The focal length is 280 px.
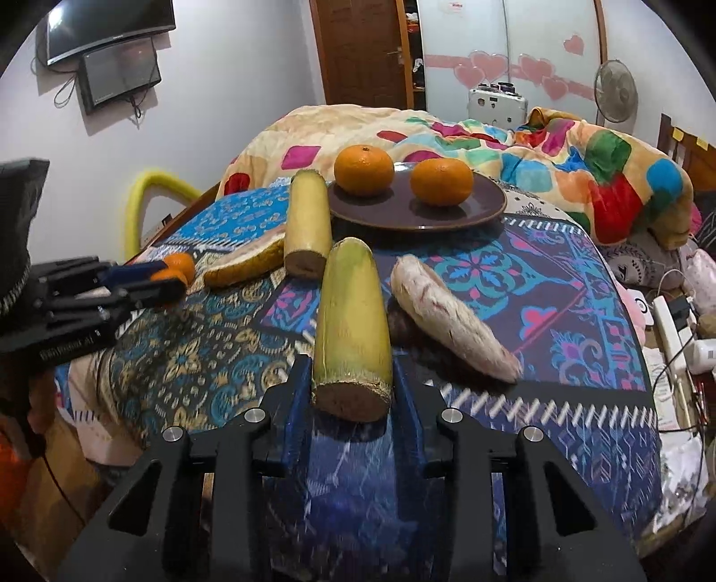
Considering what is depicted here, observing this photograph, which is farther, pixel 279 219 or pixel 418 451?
pixel 279 219

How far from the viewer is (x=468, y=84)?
1.37 metres

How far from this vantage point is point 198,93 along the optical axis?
3.465 ft

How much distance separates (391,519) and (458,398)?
2.62 inches

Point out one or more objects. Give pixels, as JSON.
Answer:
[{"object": "brown round plate", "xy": [487, 206]}]

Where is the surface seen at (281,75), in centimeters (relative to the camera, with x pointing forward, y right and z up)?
(168.5, -56.4, 181.6)

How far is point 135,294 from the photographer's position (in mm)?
131

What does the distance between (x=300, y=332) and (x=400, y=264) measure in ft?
0.24

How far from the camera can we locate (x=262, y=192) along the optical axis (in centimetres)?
36.2

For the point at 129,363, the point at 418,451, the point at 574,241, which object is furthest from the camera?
the point at 574,241

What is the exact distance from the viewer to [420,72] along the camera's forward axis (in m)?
1.45

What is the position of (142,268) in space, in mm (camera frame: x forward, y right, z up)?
(165, -155, 21)

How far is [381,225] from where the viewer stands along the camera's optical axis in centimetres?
21.2

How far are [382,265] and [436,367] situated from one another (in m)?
0.10

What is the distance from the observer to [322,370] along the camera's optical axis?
0.340ft

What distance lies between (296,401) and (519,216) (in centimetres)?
28.3

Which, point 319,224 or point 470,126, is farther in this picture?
point 470,126

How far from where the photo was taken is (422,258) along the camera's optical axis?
0.21 metres
